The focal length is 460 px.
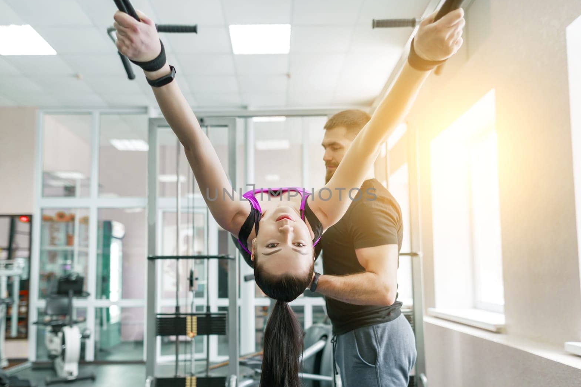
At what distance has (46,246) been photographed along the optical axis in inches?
247

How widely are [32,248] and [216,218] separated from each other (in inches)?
234

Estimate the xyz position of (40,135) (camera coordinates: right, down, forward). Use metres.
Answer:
(-3.43, -0.80, 6.37)

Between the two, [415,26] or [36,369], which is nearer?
[415,26]

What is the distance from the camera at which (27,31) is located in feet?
13.7

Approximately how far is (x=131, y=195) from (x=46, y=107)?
5.37 feet

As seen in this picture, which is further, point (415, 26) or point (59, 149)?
point (59, 149)

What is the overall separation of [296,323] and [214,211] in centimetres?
36

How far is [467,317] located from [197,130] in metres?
2.69

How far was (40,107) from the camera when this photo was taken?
6.32 m

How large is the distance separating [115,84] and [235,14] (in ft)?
7.22

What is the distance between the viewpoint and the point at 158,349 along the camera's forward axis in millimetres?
6022

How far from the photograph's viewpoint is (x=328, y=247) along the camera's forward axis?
61.7 inches

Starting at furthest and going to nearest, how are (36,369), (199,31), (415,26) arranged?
1. (36,369)
2. (199,31)
3. (415,26)

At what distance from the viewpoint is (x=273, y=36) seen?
13.9 ft

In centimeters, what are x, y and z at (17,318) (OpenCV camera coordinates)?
(-357, 163, 608)

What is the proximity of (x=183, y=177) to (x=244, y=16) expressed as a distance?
3940mm

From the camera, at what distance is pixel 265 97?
5.84 m

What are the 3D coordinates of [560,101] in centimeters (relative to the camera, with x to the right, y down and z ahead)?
(114, -39, 197)

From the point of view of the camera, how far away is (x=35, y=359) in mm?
6037

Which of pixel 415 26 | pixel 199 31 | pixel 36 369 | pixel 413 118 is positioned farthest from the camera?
pixel 36 369

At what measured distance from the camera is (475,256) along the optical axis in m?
3.86

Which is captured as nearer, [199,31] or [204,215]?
[199,31]
